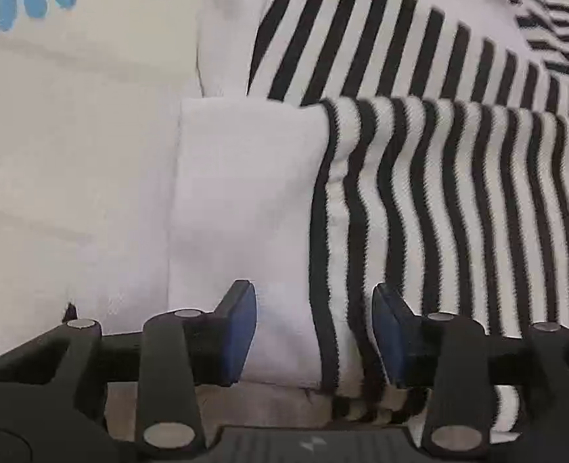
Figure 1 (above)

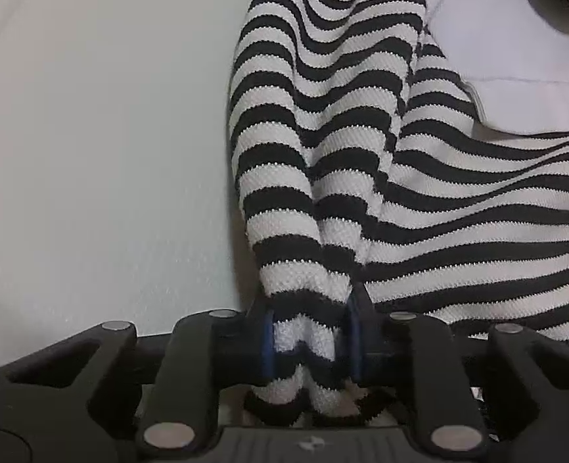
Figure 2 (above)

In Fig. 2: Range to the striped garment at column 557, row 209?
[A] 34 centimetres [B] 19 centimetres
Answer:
[B] 19 centimetres
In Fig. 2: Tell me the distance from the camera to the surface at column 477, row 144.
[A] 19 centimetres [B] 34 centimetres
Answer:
[A] 19 centimetres
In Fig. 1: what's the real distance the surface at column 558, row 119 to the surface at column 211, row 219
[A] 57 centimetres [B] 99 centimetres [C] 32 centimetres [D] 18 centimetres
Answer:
[D] 18 centimetres
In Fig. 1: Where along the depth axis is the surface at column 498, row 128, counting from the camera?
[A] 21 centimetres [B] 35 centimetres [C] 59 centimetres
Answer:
[A] 21 centimetres
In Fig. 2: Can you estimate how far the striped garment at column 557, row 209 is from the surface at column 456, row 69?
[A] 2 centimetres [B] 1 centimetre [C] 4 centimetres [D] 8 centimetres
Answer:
[D] 8 centimetres
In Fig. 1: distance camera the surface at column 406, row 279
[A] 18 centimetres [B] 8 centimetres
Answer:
[A] 18 centimetres
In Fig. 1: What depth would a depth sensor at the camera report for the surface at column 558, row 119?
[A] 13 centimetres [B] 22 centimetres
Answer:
[B] 22 centimetres
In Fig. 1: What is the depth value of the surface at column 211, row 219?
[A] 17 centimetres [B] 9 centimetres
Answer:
[A] 17 centimetres
